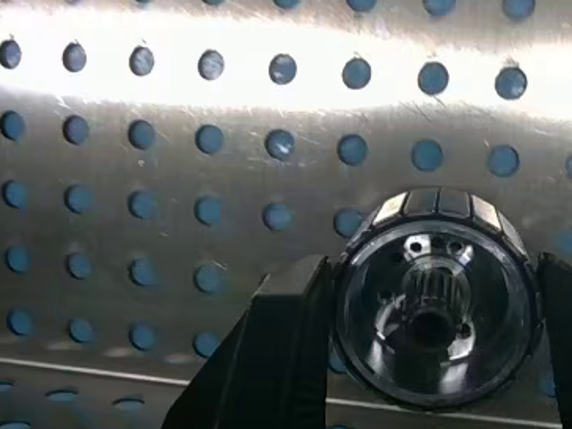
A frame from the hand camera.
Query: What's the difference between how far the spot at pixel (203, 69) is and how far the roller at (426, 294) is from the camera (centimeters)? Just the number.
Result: 4.4
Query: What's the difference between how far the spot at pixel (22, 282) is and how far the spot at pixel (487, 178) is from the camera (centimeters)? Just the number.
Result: 3.0
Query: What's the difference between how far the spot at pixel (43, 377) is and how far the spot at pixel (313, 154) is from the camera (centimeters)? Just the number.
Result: 2.1
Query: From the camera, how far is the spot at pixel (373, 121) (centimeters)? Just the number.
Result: 13.3
